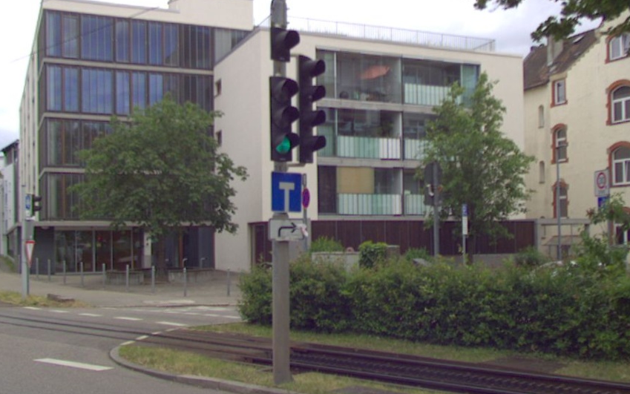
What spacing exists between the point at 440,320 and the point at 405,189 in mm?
25226

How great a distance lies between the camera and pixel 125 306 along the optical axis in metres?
20.6

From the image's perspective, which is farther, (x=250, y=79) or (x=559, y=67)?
(x=559, y=67)

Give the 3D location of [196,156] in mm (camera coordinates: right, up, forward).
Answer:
(-5213, 1724, 32487)

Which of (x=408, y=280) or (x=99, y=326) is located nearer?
(x=408, y=280)

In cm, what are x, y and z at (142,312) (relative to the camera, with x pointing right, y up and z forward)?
(-424, -275, 1805)

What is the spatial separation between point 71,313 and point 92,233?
21.8 m

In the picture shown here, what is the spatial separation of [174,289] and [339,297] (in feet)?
51.1

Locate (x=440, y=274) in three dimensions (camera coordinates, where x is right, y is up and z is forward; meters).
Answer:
(1.90, -1.15, 11.21)

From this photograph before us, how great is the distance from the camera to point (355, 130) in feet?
122

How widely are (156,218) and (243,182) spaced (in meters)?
4.81

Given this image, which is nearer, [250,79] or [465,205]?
[465,205]

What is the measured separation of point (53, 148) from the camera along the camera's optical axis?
37.6 m

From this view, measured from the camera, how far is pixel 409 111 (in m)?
37.1

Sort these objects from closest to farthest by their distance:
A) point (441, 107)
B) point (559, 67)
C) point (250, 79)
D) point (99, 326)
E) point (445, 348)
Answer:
point (445, 348) < point (99, 326) < point (441, 107) < point (250, 79) < point (559, 67)

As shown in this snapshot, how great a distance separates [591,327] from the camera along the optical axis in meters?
9.63

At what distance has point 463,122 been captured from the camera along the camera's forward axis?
2866 cm

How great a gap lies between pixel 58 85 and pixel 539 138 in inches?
1153

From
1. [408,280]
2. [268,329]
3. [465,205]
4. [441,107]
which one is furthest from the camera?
[441,107]

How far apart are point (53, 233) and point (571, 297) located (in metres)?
32.0

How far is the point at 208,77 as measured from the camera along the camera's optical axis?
40873mm

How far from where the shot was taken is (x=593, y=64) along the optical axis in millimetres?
43853

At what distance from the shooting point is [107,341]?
38.4ft
